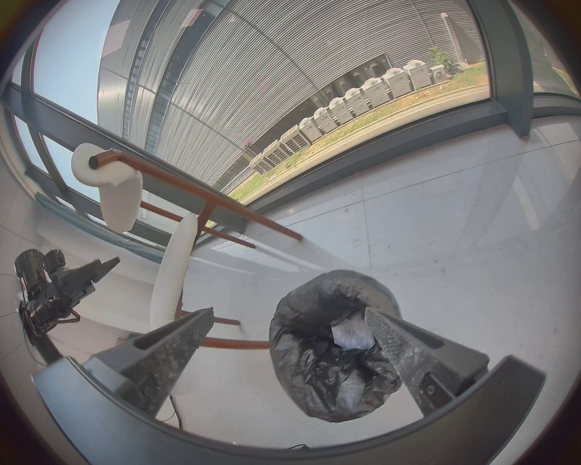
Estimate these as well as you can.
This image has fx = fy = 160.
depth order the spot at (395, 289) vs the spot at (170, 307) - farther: spot at (395, 289)
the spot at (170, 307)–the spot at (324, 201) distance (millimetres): 630
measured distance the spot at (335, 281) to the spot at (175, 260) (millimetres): 351
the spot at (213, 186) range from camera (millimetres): 912
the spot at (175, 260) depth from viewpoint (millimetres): 323
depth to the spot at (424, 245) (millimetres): 355
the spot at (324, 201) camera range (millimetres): 668
